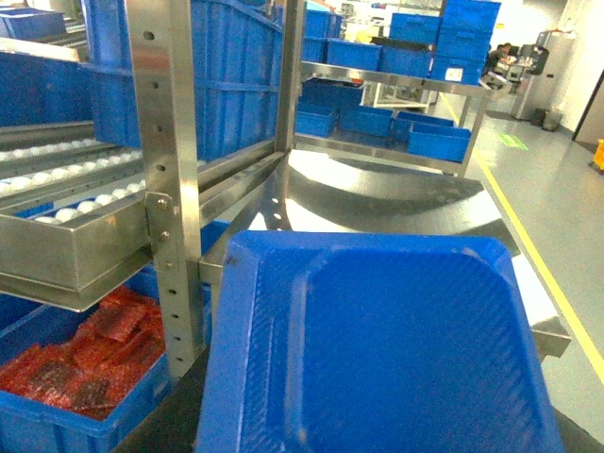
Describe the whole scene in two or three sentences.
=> The view shows an indoor work area with a metal frame, a shiny metal surface and rows of white rollers on the left. Many blue containers are stacked on and around the metal structures, and one at the lower left holds red items. A large, blurry blue object fills the bottom centre, and a yellow line runs along the floor on the right.
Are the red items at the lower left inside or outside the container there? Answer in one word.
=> Inside
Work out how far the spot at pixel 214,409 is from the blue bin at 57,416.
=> 729 mm.
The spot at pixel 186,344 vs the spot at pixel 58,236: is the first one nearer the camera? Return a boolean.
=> False
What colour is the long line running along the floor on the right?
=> The line on the floor is yellow.
